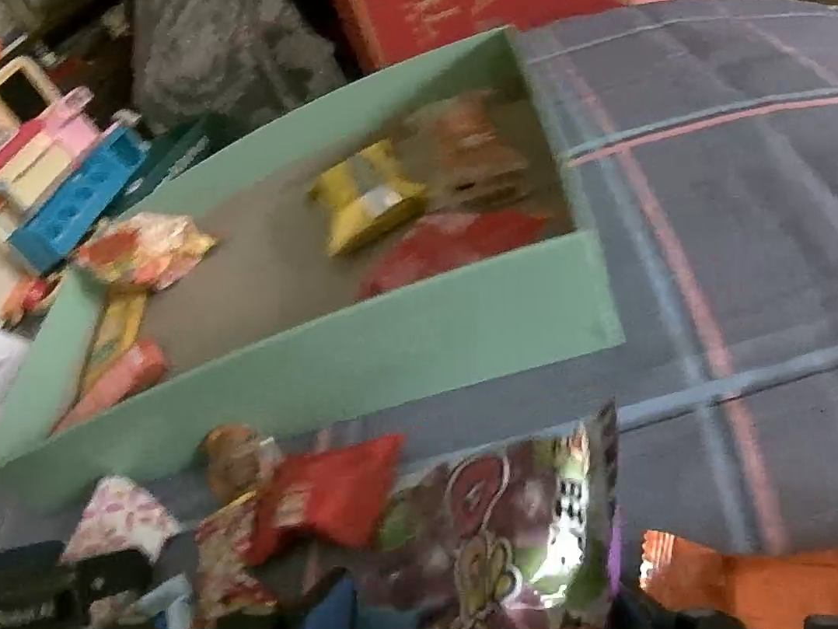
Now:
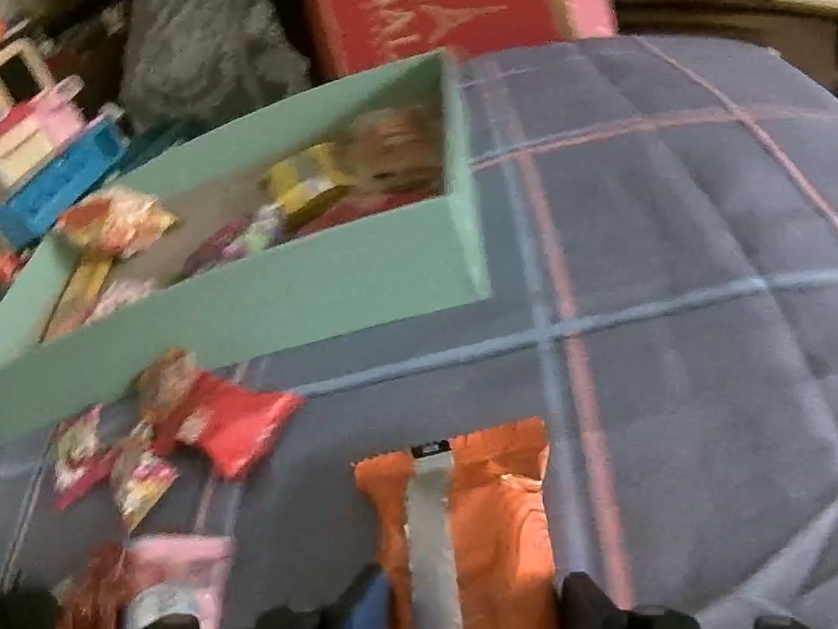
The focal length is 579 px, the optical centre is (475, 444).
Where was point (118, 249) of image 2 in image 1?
[153, 282]
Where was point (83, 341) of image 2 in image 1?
[133, 411]
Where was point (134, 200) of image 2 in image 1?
[164, 224]
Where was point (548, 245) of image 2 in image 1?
[681, 272]
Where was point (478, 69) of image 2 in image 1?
[537, 44]
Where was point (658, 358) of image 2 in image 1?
[834, 427]
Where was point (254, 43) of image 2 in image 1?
[271, 31]
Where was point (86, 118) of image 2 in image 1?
[100, 127]
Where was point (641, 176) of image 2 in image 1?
[767, 178]
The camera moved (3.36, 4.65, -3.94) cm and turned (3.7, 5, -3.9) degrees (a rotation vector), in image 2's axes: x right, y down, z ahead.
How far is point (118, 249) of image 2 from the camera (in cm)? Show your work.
Match in image 1: (153, 282)
Lens distortion: too large to triangulate
Depth ≈ 38.4 cm
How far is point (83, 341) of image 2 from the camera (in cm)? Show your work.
Match in image 1: (133, 411)
Lens distortion: too large to triangulate
Depth ≈ 25.9 cm
